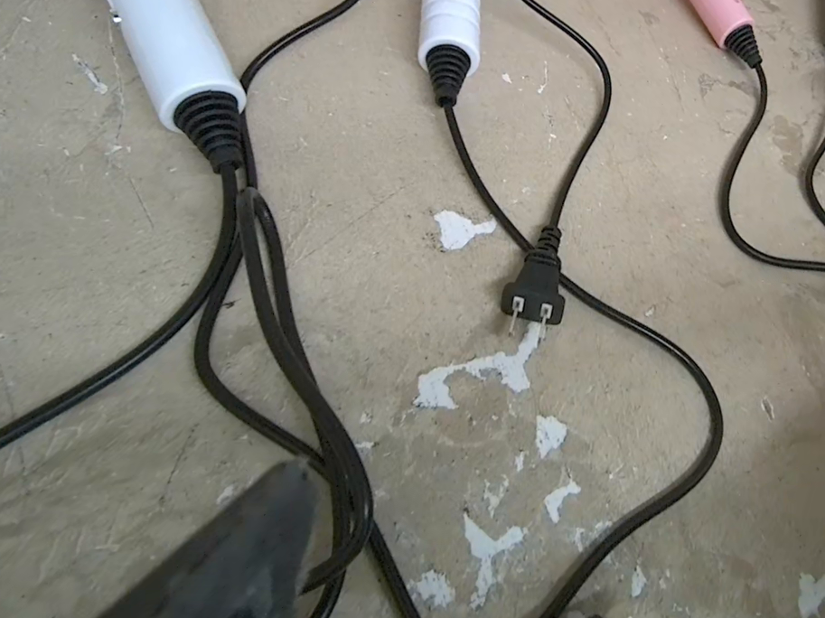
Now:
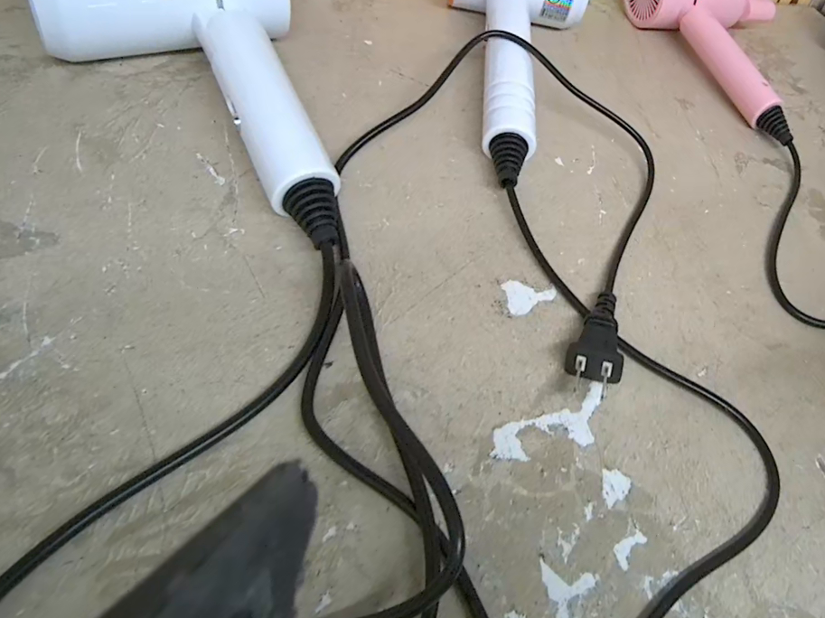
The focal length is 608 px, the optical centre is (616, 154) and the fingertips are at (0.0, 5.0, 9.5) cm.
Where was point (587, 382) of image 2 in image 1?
[525, 322]
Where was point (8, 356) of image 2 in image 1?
out of view
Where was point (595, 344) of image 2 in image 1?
[535, 284]
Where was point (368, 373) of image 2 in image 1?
[268, 320]
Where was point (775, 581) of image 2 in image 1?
[711, 528]
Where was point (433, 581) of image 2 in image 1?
[342, 544]
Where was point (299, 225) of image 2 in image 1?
[195, 145]
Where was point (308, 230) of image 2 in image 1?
[206, 151]
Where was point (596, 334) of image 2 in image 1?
[537, 273]
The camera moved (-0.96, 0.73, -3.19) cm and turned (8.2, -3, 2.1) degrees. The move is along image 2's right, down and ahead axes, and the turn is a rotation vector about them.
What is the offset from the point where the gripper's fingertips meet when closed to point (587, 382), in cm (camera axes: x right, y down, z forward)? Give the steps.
Match in image 1: (525, 322)
Lens distortion: small, but non-square pixels can throw off triangulation
Estimated depth ≈ 29.5 cm
Right of the camera ≈ -1.4 cm
Down from the camera ≈ 10.3 cm
Offset = (right, down, depth) − fingertips = (-1.4, 10.3, 29.5) − (0.0, 5.0, 9.5) = (-1.4, 5.3, 20.0) cm
If I closed now, would that point be between the fingertips? no
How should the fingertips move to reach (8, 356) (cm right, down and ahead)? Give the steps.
Match in image 1: out of view, so can't triangulate
Estimated depth ≈ 22.6 cm
Right of the camera ≈ -22.7 cm
Down from the camera ≈ 7.1 cm
Offset = (right, down, depth) − fingertips = (-22.7, 7.1, 22.6) − (0.0, 5.0, 9.5) = (-22.7, 2.1, 13.1) cm
If I closed now, would that point be between the fingertips? no
